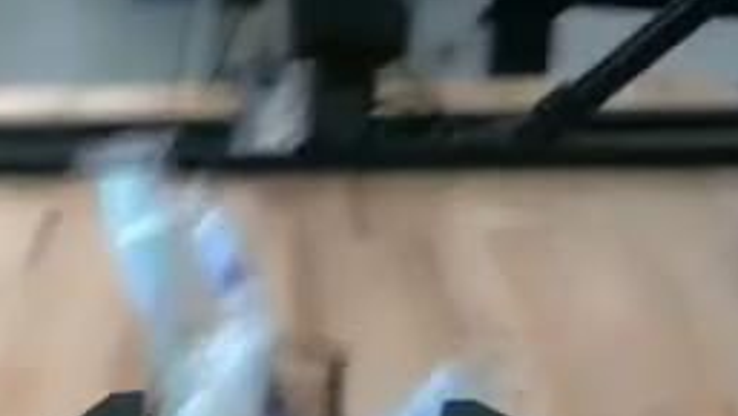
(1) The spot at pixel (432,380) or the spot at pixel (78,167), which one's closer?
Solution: The spot at pixel (432,380) sits closer.
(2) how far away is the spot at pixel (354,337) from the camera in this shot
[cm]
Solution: Close to 55.9 cm.
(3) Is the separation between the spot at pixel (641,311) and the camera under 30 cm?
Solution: no
